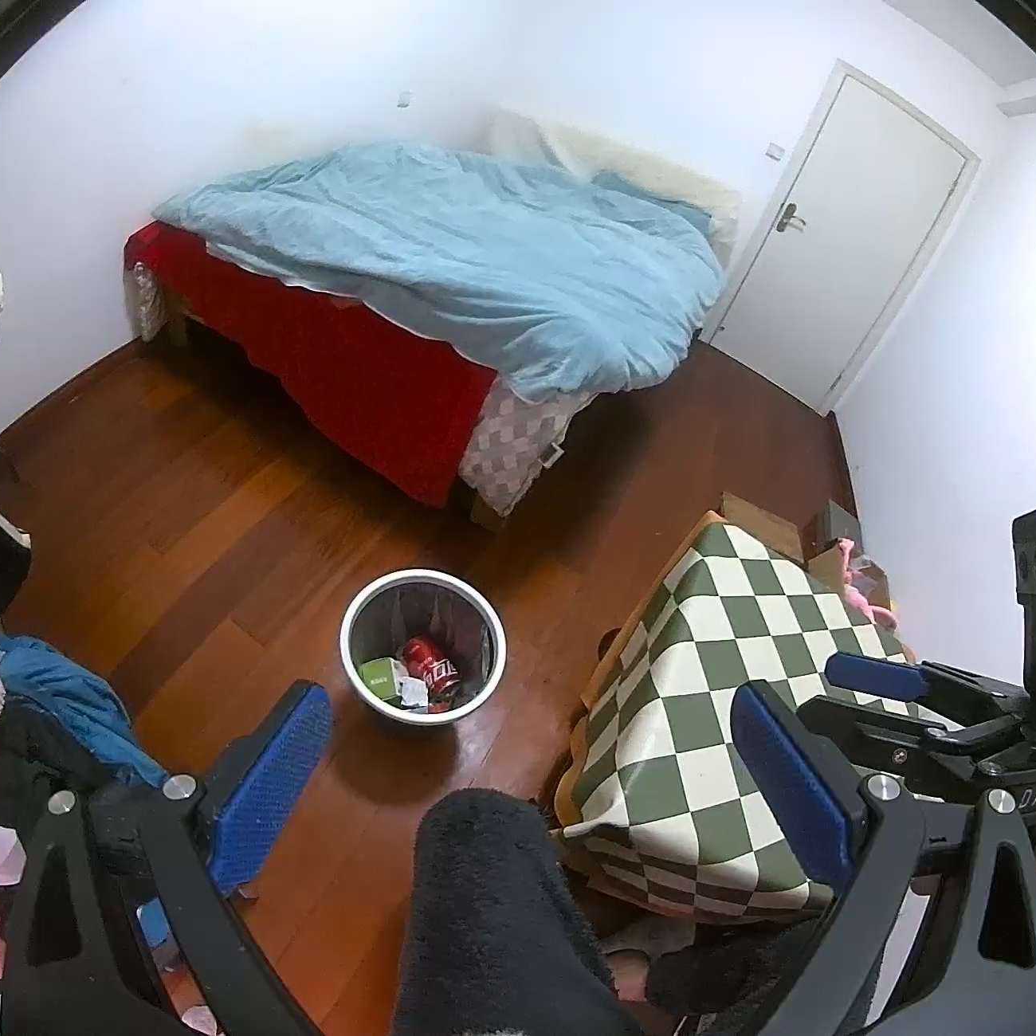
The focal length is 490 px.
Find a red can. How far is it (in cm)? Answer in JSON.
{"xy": [425, 660], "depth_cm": 81.7}
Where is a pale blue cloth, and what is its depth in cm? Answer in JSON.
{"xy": [526, 314], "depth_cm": 74.9}
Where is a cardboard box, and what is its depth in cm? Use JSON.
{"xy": [778, 534], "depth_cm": 122.4}
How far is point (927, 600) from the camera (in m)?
1.090
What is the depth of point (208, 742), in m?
0.703
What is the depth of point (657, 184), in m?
1.971
